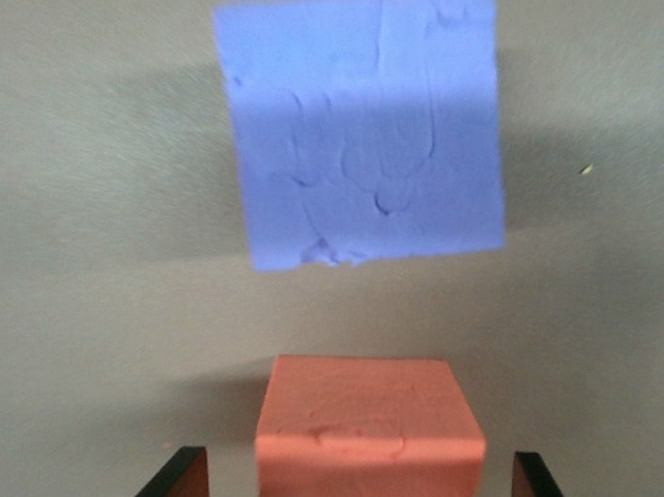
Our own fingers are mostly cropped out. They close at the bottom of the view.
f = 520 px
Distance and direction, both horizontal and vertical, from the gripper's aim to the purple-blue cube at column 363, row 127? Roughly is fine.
Shift 0.00 meters to the right and 0.10 meters up.

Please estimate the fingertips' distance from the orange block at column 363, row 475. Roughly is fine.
Looks like 0.03 meters.

